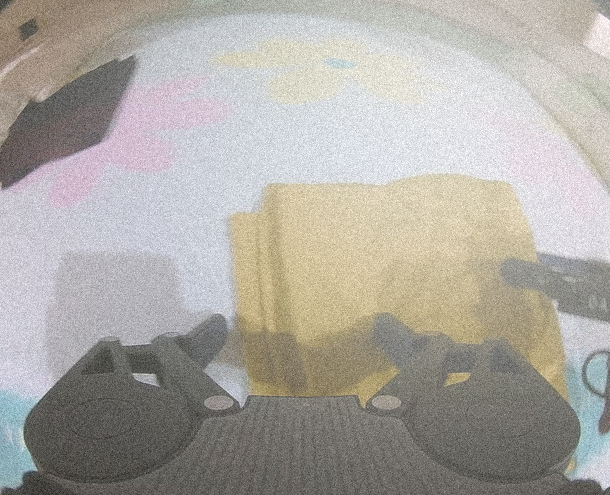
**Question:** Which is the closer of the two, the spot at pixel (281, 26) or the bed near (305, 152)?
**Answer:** bed near (305, 152)

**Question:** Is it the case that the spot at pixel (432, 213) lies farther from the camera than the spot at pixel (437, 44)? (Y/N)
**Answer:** N

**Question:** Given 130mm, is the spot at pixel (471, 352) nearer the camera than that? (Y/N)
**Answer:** Y

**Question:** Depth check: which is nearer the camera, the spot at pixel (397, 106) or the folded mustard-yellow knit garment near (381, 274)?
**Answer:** folded mustard-yellow knit garment near (381, 274)

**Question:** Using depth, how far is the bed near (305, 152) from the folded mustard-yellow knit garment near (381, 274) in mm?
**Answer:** 127

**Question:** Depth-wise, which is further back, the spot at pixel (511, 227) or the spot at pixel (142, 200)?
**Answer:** spot at pixel (142, 200)

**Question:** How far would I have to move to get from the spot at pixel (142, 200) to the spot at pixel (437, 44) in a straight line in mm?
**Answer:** 685

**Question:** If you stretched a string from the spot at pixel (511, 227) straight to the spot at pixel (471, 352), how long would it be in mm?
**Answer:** 125

